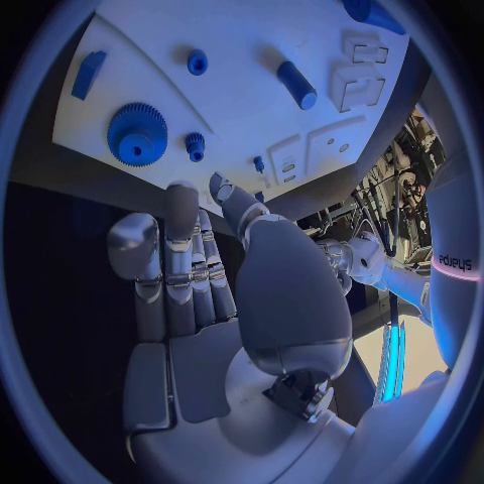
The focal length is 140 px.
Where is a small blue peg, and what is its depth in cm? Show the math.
Position in the image: (194, 146)
Endpoints: (195, 132), (195, 161)
Size in pixels = 161 − 132 = 29 px
Real size ≈ 2.7 cm
Distance from the camera = focal length × real size ÷ size in pixels = 140 × 2.7 ÷ 29 = 13.0 cm
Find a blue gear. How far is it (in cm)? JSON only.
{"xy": [137, 134], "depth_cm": 8.1}
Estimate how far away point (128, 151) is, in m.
0.089
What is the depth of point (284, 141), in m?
0.168
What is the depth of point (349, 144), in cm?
18.0
